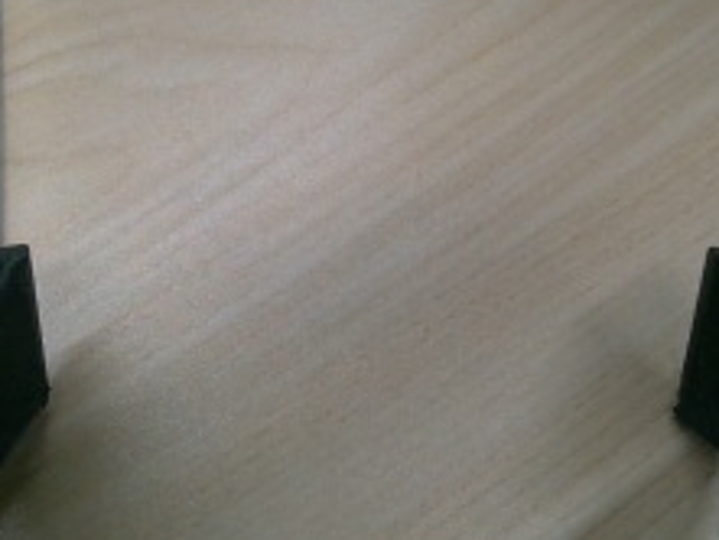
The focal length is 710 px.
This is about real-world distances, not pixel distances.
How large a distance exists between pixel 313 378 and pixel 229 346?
1.4 centimetres

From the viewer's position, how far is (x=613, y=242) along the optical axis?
11.8cm

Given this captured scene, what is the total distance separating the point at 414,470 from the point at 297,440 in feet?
0.056

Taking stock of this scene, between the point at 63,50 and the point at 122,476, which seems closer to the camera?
the point at 122,476

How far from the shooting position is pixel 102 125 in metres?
0.120

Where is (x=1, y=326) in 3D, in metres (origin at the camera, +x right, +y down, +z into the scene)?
(-0.040, 0.006, 0.076)

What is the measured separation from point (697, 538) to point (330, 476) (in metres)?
0.051

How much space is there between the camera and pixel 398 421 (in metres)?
0.104

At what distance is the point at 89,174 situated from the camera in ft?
0.382

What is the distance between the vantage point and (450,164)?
122mm

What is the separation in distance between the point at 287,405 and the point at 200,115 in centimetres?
5.4

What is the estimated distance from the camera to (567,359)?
110mm

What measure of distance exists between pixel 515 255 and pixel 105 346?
6.6 centimetres

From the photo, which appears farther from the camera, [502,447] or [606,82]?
[606,82]

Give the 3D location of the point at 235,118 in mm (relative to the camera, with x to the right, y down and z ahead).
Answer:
(-22, -27, 123)

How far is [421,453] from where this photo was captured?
0.336 feet

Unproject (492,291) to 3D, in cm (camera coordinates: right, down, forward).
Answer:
(2.1, 0.3, 11.3)

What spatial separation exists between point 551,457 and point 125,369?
2.49 inches

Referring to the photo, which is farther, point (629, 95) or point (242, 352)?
point (629, 95)

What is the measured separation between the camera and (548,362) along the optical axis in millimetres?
109

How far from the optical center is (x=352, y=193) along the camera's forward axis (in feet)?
0.388
